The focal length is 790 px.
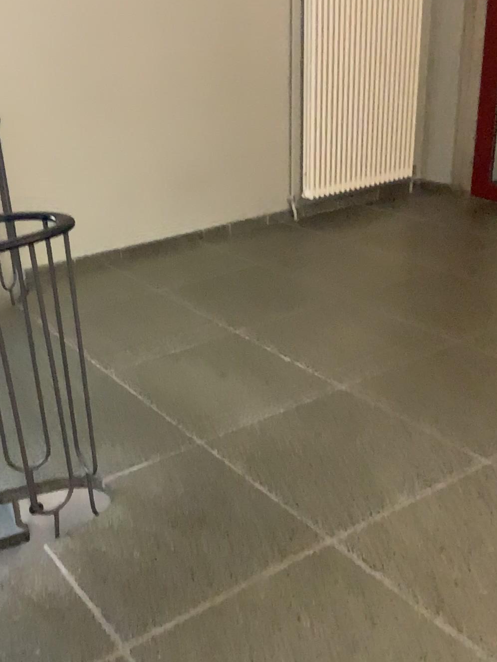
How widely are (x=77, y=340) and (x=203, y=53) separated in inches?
113

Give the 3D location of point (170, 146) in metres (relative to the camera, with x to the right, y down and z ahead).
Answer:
(-0.47, -1.11, 4.79)

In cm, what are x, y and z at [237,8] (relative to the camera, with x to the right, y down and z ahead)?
(-7, -192, 477)

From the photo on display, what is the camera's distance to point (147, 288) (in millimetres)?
4276

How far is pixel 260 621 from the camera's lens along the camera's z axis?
1.99m

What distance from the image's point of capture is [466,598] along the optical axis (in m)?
2.06

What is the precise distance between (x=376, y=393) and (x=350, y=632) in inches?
49.7

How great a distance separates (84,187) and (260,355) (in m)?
1.73

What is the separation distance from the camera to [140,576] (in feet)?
7.09

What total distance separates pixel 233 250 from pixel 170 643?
3.14 meters

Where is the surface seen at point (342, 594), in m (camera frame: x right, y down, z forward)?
(0.25, 0.69, 2.08)

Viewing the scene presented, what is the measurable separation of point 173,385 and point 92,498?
742 mm

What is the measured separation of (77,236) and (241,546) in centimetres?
279

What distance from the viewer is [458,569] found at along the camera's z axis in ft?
7.10

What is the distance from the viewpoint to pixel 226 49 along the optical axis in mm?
4810

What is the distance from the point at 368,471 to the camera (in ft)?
8.56

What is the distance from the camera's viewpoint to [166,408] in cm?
303

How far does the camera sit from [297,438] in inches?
110
